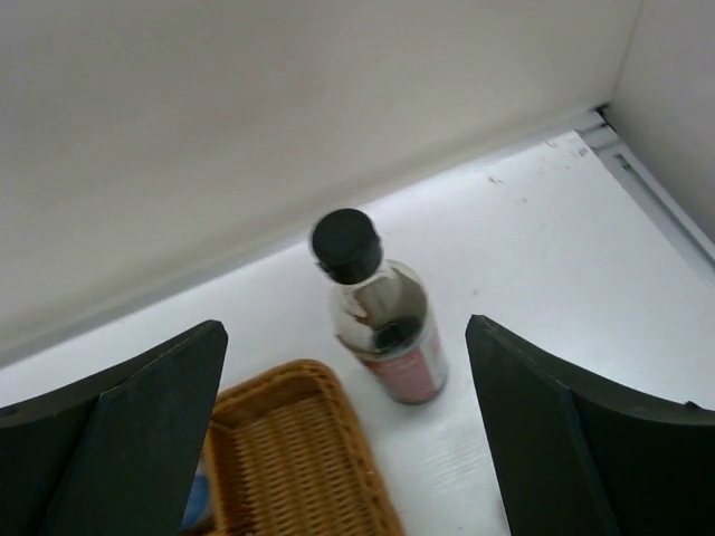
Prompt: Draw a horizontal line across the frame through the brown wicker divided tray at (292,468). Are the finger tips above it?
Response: yes

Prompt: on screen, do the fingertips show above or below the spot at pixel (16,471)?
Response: above

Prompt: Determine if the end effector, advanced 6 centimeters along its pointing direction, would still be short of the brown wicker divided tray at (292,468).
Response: no

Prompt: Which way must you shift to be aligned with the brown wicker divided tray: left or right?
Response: left

